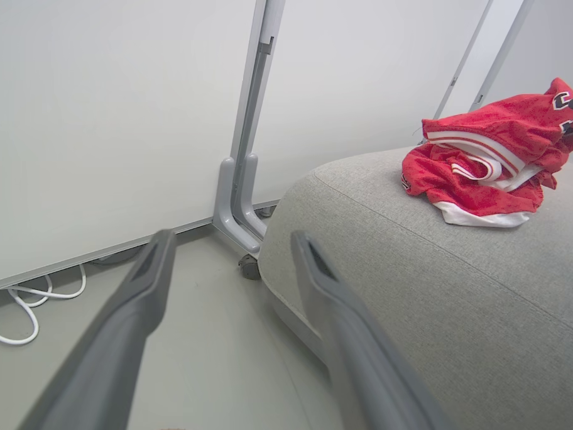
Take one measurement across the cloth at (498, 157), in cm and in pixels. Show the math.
True span ≈ 15.2 cm
Endpoints: (483, 108), (519, 224)
Span in pixels = √((519 − 483)² + (224 − 108)²) = 121 px
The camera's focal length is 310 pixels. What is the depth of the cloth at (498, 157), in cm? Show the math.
Depth = focal length × true span / span in pixels = 310 × 15.2 / 121 = 38.9 cm
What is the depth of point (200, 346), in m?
0.565
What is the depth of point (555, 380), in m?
0.266
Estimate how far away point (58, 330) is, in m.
0.541
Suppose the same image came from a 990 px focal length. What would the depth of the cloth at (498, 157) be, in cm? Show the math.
Depth = focal length × true span / span in pixels = 990 × 15.2 / 121 = 124.4 cm
